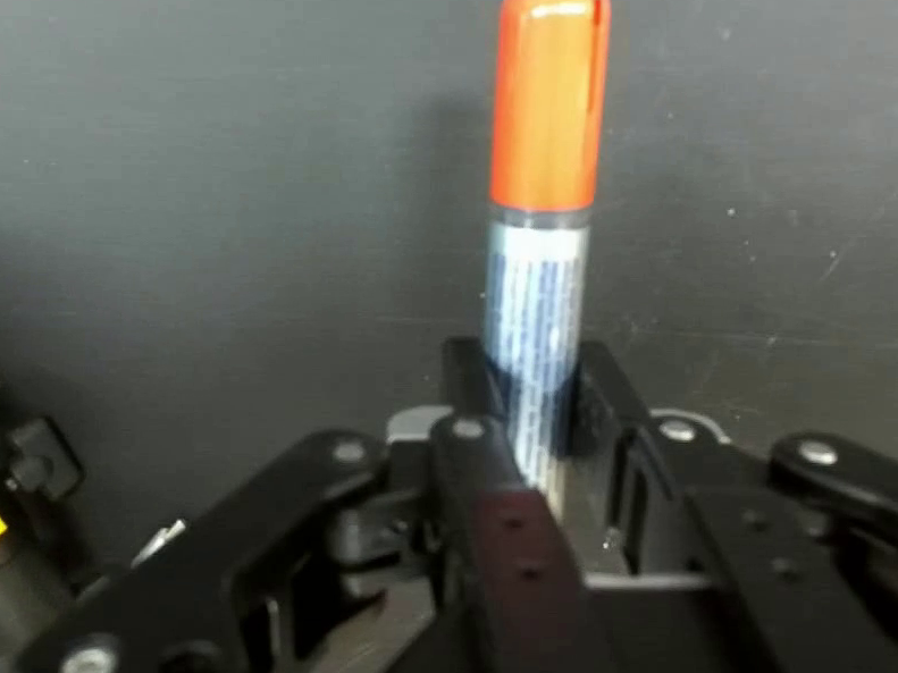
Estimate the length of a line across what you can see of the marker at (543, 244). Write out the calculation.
Actual size ≈ 1.7 cm
Edges: (489, 241), (585, 248)
Size in pixels = √((585 - 489)² + (248 - 241)²) = 96 px
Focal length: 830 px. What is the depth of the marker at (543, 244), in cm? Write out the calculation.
Depth = focal length × actual size / size in pixels = 830 × 1.7 / 96 = 14.7 cm
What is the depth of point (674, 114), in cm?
20.0
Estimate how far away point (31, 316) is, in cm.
22.8
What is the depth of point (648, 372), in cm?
22.6
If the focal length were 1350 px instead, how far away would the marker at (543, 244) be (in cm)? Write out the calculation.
Depth = focal length × actual size / size in pixels = 1350 × 1.7 / 96 = 23.9 cm
